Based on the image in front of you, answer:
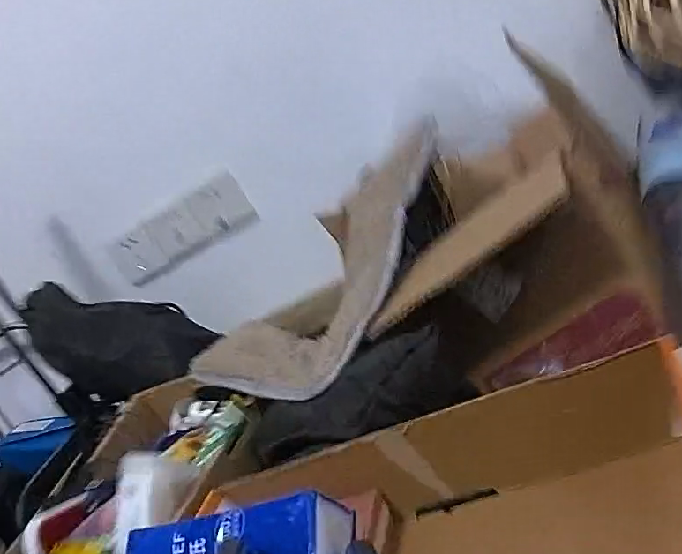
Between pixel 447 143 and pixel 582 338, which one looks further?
pixel 447 143

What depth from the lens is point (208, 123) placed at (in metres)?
0.926

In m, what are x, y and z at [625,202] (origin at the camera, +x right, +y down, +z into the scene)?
(0.232, -0.069, 0.503)

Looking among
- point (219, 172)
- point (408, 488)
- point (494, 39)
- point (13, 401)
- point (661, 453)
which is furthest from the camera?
point (13, 401)

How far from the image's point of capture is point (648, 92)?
2.385 ft

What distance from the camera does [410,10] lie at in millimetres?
812

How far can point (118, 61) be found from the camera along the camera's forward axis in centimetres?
90.5

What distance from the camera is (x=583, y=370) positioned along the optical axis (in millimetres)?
351

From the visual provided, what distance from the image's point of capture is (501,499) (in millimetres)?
390

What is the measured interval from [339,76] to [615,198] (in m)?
0.476

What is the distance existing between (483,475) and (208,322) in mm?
743

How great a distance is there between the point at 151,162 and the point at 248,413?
52.1cm

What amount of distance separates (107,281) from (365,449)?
78.2 centimetres

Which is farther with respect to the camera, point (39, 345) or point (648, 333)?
point (39, 345)

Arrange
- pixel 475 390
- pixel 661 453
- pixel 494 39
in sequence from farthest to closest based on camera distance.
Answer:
pixel 494 39 > pixel 475 390 > pixel 661 453

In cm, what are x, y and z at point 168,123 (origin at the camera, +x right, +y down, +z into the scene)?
(-24.8, -23.3, 93.7)

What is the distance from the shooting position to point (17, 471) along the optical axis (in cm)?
104.1

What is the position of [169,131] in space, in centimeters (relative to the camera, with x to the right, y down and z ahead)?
(-24.8, -22.2, 94.0)

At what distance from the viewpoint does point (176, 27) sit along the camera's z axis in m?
0.874

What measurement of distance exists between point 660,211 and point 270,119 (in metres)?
0.580

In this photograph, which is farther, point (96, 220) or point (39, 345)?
point (96, 220)

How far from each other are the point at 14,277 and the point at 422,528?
957 millimetres

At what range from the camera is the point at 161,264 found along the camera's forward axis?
103.6 centimetres
